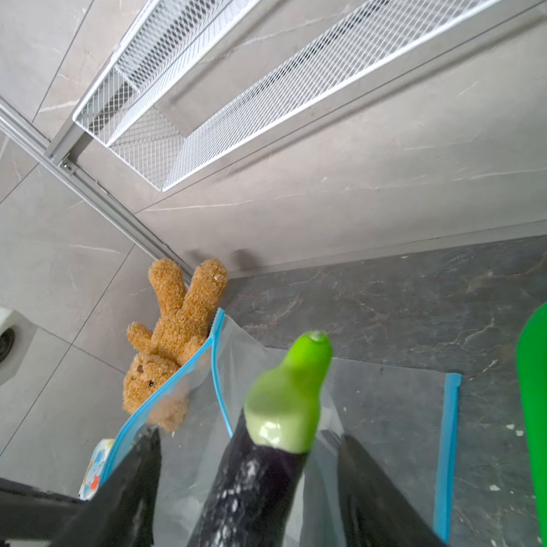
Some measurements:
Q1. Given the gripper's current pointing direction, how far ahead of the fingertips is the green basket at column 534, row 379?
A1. about 10.5 centimetres

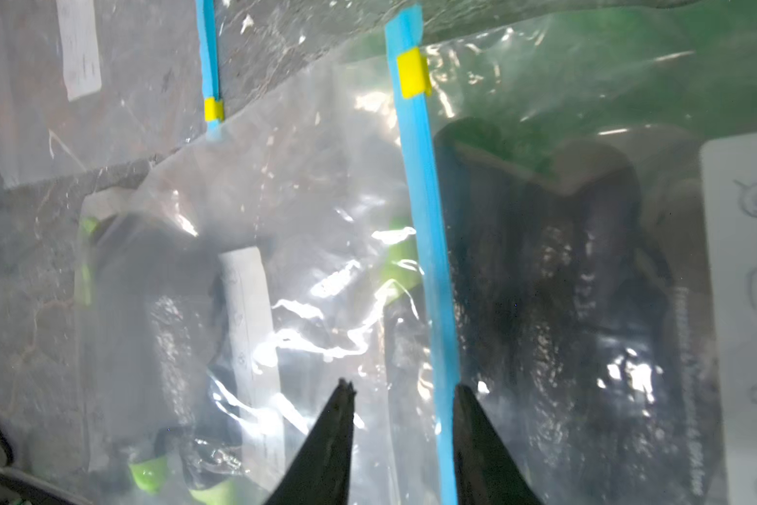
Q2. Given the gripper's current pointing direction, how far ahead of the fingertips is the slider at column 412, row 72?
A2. about 6.2 centimetres

